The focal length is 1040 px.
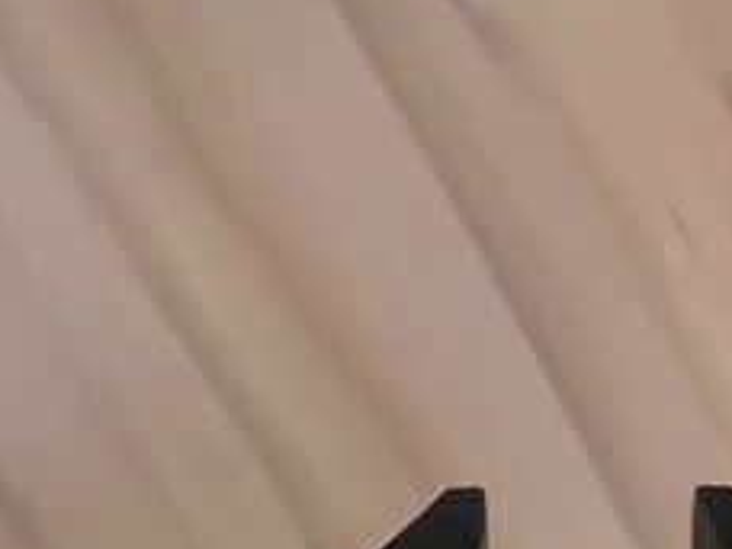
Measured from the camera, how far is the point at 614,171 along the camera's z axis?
21.1 cm

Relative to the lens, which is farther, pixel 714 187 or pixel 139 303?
pixel 714 187

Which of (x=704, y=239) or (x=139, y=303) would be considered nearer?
(x=139, y=303)

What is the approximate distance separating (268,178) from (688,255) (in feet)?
0.286

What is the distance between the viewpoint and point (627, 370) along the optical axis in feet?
0.678

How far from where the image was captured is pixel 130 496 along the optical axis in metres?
0.187

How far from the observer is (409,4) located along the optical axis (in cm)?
20.6

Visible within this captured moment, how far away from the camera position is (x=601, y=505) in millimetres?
202

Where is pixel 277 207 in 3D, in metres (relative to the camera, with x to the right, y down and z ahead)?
(-0.015, -0.012, 0.197)

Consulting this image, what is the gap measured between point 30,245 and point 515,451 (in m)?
0.096

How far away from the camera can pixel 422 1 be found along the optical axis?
20.7cm

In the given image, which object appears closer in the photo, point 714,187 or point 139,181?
point 139,181

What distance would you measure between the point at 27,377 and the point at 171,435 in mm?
26

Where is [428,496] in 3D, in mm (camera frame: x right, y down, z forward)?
(12, 42, 197)

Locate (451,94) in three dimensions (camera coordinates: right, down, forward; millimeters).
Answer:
(17, -35, 206)

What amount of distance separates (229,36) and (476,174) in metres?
0.053

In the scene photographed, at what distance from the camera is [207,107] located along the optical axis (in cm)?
19.7

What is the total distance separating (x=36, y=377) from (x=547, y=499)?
0.096 m

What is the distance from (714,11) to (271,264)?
10.9 centimetres

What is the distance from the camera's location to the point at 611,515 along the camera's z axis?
203mm

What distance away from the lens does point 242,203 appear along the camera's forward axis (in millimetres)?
196
